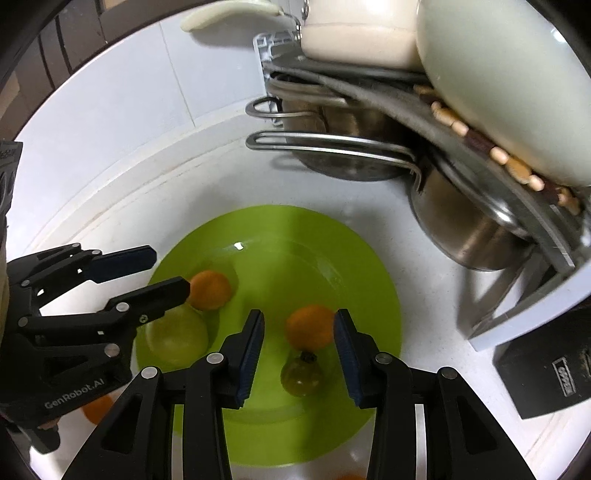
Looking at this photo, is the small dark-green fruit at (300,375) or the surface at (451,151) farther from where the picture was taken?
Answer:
small dark-green fruit at (300,375)
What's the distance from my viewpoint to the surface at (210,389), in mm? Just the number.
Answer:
60
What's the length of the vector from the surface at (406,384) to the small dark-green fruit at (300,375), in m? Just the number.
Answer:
0.08
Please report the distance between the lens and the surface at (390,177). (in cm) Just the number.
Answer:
25
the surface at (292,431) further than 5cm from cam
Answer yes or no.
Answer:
yes
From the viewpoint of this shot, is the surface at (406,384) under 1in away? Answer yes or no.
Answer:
no
